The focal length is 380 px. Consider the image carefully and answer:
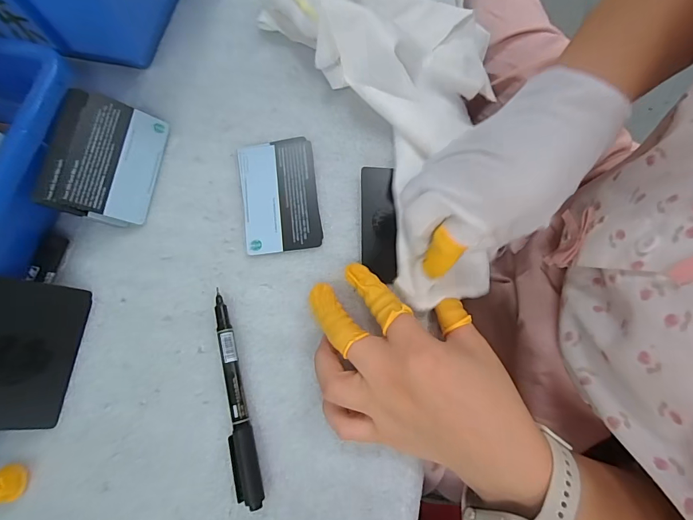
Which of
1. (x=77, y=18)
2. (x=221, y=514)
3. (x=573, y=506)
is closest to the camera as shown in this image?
(x=573, y=506)

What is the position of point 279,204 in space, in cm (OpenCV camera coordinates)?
(-4.9, -4.1, 27.7)

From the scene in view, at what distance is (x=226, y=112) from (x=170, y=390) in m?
0.21

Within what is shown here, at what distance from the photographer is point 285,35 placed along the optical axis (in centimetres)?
30.8

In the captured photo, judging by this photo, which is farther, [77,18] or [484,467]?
[77,18]

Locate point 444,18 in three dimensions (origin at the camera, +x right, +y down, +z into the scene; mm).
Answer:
(79, -194, 302)

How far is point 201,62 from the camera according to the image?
31.4 centimetres

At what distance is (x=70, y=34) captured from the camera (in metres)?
0.28

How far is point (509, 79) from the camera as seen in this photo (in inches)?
15.72

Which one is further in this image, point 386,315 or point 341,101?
point 341,101

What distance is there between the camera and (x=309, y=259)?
0.877ft

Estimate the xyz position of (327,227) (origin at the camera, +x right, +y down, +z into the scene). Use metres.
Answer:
(-0.014, -0.023, 0.274)

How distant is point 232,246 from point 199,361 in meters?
0.08

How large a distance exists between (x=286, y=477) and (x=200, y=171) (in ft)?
0.73

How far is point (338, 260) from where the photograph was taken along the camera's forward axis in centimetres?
26.7

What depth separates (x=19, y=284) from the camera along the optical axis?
23.8 centimetres

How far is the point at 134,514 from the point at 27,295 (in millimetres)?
152

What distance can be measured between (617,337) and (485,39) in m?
0.25

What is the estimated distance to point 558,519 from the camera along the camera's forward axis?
7.42 inches

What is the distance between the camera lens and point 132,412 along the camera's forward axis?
0.24m

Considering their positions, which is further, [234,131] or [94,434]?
[234,131]

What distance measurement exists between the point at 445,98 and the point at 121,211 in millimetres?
255

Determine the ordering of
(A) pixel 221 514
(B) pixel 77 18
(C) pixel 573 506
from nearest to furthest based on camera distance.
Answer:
1. (C) pixel 573 506
2. (A) pixel 221 514
3. (B) pixel 77 18
